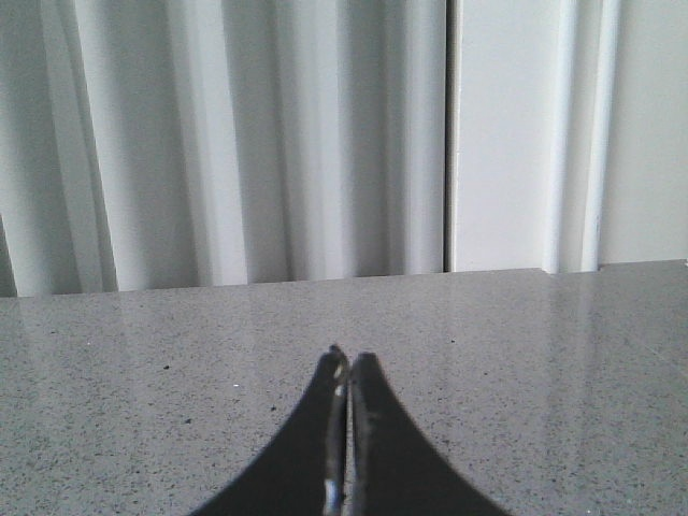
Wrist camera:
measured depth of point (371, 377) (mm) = 99
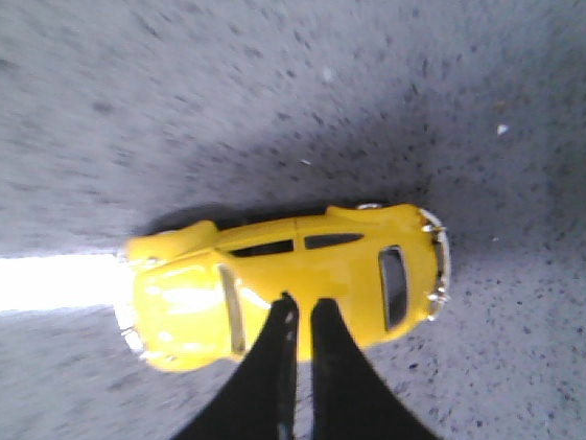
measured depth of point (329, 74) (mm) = 176
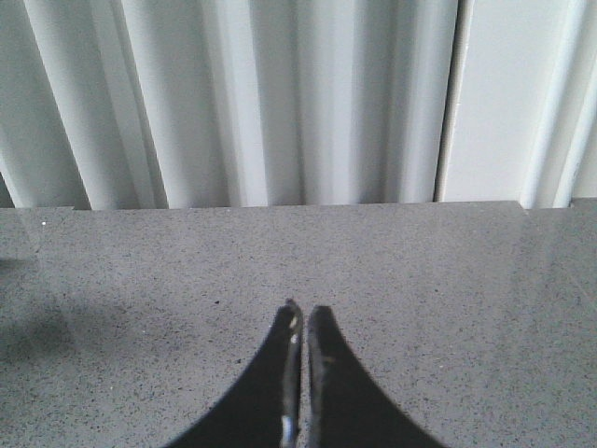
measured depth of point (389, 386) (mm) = 423
